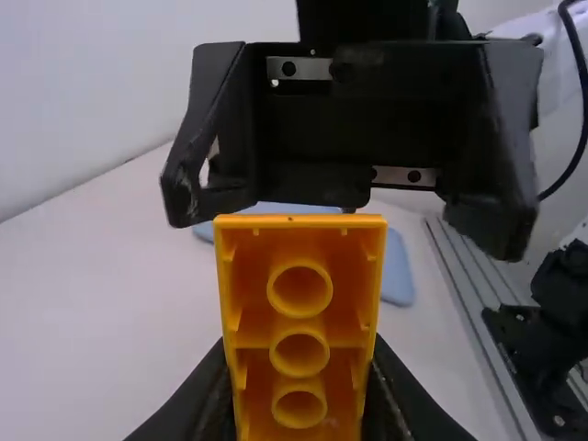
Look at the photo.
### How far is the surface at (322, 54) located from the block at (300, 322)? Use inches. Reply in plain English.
The segment joining the surface at (322, 54) and the block at (300, 322) has a length of 5 in.

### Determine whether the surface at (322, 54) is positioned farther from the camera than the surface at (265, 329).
yes

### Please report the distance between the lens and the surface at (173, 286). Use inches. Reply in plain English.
Seen from the camera, the surface at (173, 286) lies at a depth of 18 in.

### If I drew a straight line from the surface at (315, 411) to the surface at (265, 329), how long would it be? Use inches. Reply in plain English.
From the surface at (315, 411) to the surface at (265, 329) it is 1 in.

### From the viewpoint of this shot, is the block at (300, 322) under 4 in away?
yes

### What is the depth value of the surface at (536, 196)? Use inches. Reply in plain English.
In camera coordinates, the surface at (536, 196) has a depth of 3 in.

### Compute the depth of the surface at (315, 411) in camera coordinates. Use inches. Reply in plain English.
The surface at (315, 411) appears at a camera distance of 3 in.

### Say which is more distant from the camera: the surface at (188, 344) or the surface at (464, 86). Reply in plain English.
Measured from the camera, the farther of the surface at (188, 344) and the surface at (464, 86) is the surface at (188, 344).

